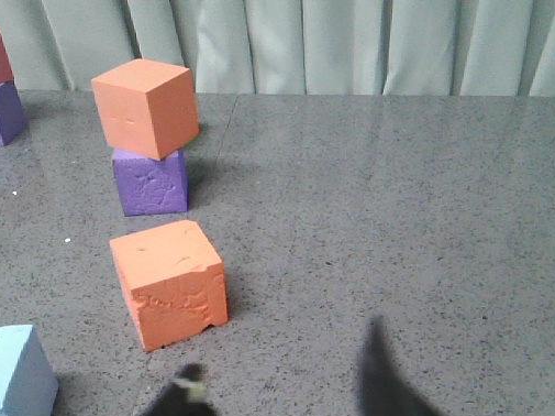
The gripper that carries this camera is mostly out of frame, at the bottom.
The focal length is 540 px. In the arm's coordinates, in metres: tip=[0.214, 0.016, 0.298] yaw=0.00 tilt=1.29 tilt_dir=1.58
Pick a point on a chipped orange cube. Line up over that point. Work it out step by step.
Chipped orange cube: at (168, 264)
Spot straight below the gripper: below the image
Error right in the image ~ -0.080 m
Error up in the image ~ 0.210 m
Image right, in the arm's axes = (cos(yaw), sin(yaw)) = (cos(0.00), sin(0.00)) = (1.000, 0.000)
Image up, in the arm's axes = (-sin(yaw), cos(yaw)) = (0.000, 1.000)
Move = error right * image right + error up * image up = -0.080 * (1.000, 0.000) + 0.210 * (0.000, 1.000) = (-0.080, 0.210) m
Goal = tip + move = (0.214, 0.016) + (-0.080, 0.210) = (0.134, 0.226) m
Distance to move = sqrt((-0.080)**2 + 0.210**2) = 0.225 m
Lined up before moving (within 0.02 m)? 0.225 >= 0.02, so no
